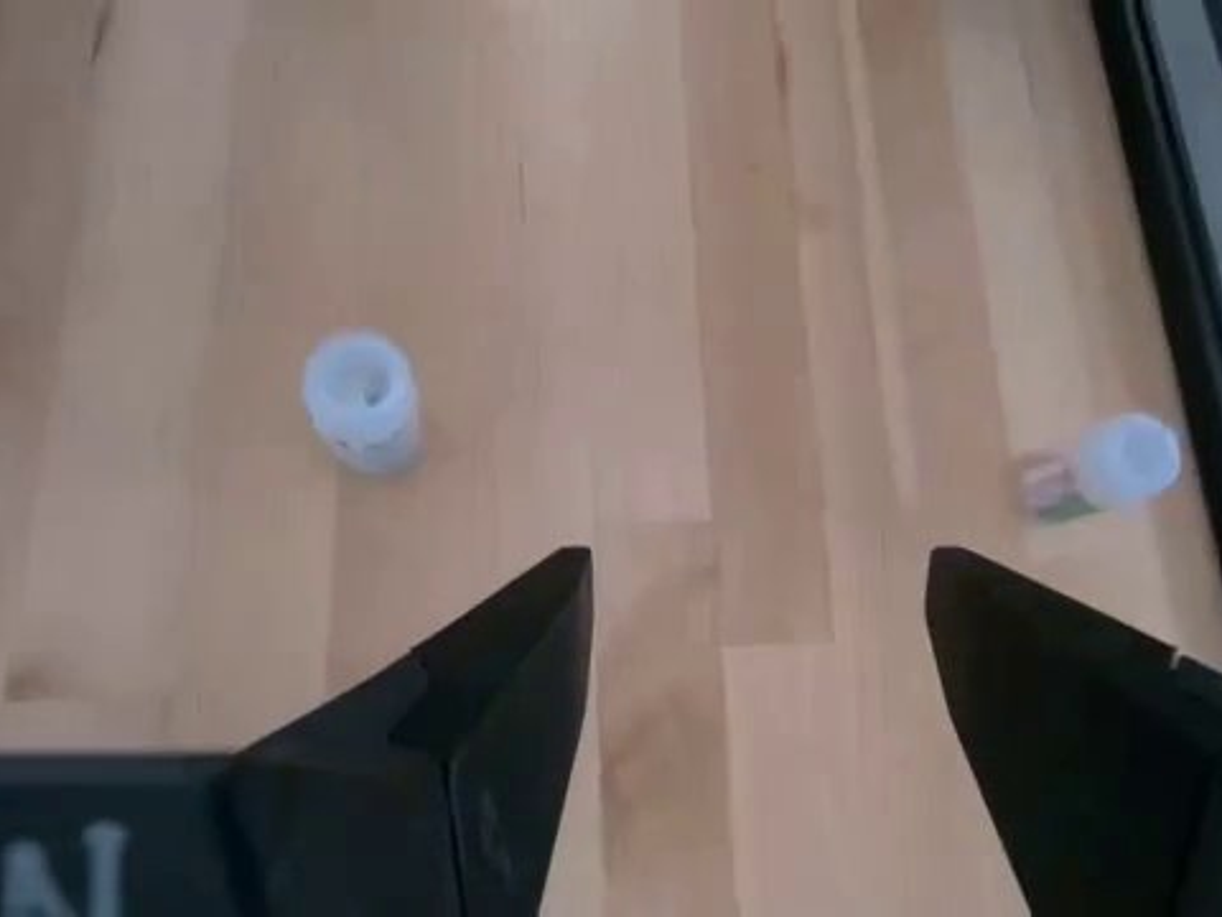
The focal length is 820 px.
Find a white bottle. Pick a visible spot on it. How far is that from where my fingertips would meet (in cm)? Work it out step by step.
Where the fingertips would meet: pixel (755, 594), depth ≈ 10.9 cm
White bottle: pixel (357, 370), depth ≈ 25.0 cm
Forward = object depth − fingertip depth = 25.0 − 10.9 = 14.1 cm
Right of the fingertips ≈ -10.8 cm
Down from the fingertips ≈ -4.4 cm
Total distance = √(forward² + right² + down²) = √(14.1² + (-10.8)² + (-4.4)²) = 18.3 cm
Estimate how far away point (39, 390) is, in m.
0.28
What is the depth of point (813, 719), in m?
0.32
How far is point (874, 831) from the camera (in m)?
0.31
